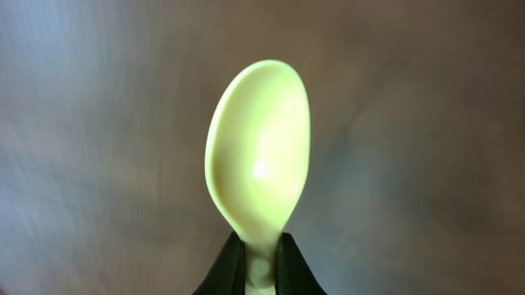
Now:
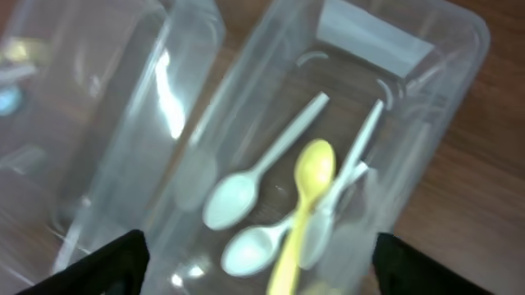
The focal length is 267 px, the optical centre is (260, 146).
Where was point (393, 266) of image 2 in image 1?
on the gripper
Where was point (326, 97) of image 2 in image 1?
out of view
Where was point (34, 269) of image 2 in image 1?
out of view
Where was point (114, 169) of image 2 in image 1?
out of view
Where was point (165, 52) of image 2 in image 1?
out of view
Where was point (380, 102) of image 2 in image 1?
out of view
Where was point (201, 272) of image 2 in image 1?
out of view
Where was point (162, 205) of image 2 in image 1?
out of view
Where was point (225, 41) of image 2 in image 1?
out of view
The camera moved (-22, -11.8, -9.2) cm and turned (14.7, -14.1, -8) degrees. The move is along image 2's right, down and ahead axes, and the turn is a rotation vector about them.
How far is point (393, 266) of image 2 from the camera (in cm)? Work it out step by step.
In image 1: it moves with the camera, so can't triangulate
Depth by eye ≈ 8.1 cm
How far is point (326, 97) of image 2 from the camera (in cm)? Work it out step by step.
In image 1: out of view, so can't triangulate
Depth by eye ≈ 26.4 cm
